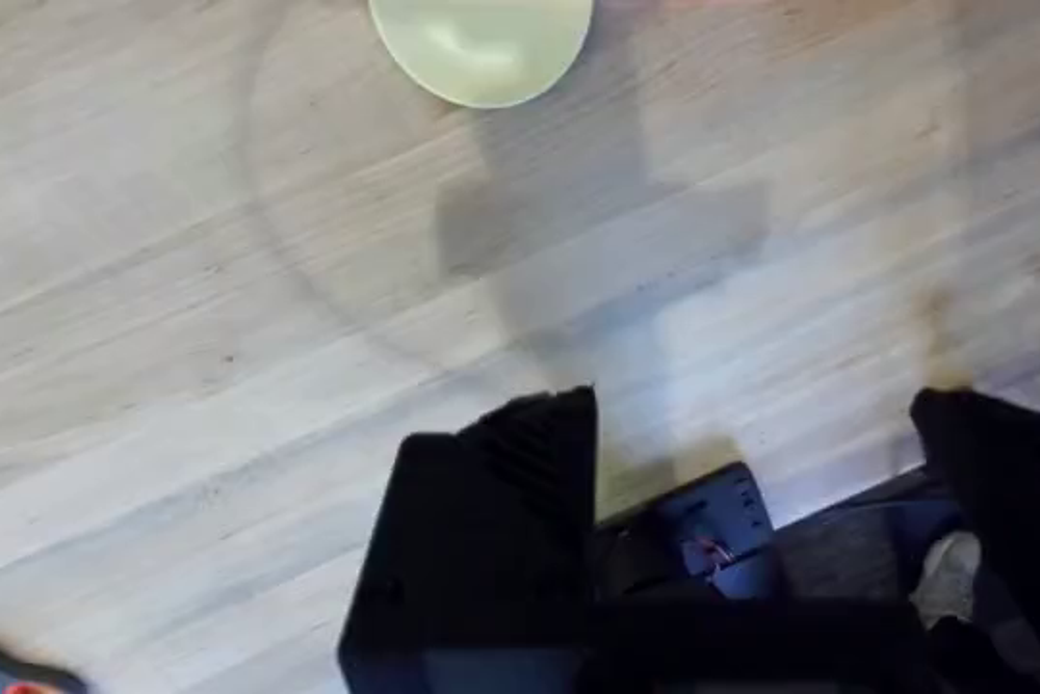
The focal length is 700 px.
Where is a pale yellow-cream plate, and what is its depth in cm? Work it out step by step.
Pixel: (482, 45)
Endpoints: (390, 54), (578, 54)
Apparent size = 578 - 390 = 188 px
Real size: about 10.0 cm
Depth = focal length * real size / apparent size = 700 * 10.0 / 188 = 37.2 cm
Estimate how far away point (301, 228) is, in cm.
39.9
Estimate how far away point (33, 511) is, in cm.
43.5
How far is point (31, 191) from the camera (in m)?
0.371
